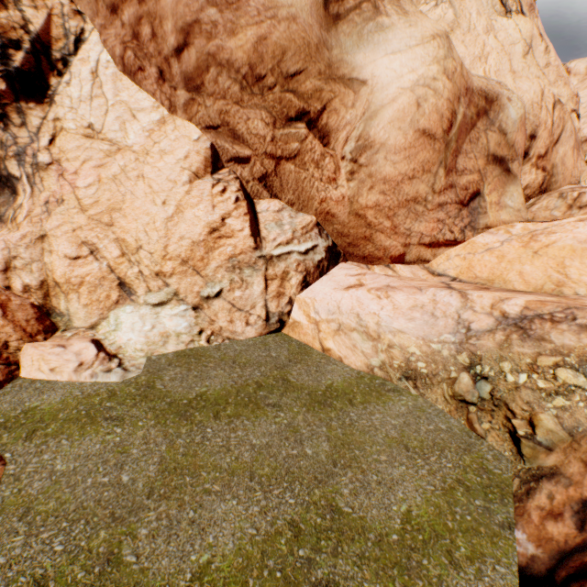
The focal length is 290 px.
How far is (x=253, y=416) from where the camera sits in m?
5.94

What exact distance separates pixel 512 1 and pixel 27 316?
71.1ft

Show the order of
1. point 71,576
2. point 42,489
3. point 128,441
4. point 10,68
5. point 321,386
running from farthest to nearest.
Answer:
point 10,68 > point 321,386 > point 128,441 > point 42,489 > point 71,576

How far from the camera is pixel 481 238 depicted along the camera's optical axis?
1044 centimetres

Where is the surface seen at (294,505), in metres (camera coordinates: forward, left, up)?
(4.49, -0.02, -3.25)

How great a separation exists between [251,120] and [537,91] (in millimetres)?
12406

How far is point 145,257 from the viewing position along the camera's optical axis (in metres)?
8.25

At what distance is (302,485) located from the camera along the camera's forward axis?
480 cm

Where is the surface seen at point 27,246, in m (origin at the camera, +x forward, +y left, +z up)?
(7.91, 7.15, 1.27)

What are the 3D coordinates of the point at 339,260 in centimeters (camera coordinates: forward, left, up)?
(1110, -175, 123)

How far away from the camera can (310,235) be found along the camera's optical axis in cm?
1003

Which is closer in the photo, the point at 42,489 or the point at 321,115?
the point at 42,489

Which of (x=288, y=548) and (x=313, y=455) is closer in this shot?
(x=288, y=548)

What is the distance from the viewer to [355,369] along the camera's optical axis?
8000 mm

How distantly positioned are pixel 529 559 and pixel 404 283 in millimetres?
6441

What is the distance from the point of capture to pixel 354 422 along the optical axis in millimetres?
6191

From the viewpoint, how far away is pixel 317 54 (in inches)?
347

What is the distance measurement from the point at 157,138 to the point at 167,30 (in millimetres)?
2997

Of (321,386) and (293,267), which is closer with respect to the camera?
(321,386)

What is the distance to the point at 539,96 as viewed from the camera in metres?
12.4

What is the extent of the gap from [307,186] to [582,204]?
949cm

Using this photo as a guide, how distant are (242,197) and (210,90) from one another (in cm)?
334

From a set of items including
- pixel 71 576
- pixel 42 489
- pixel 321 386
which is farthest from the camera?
pixel 321 386
